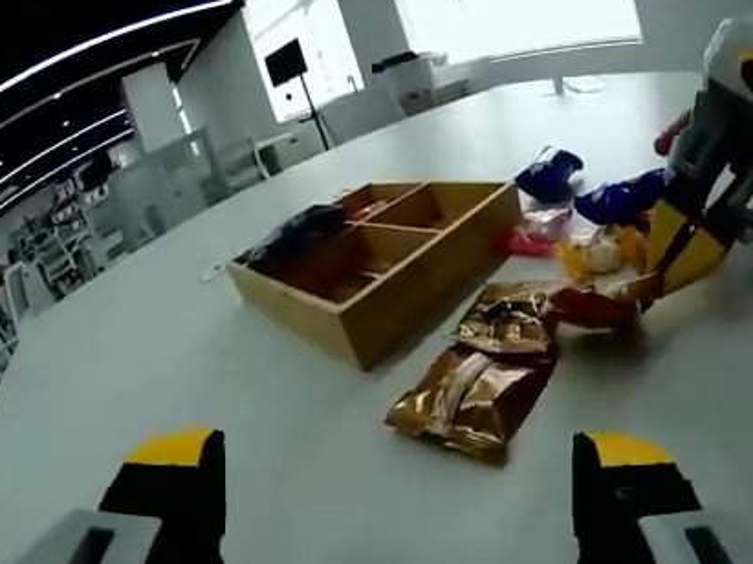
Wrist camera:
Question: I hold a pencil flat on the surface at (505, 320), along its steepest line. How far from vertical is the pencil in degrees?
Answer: 88°

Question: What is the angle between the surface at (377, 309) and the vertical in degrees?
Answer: 1°

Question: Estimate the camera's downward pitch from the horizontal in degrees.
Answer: 27°

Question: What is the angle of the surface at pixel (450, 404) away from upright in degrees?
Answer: 80°

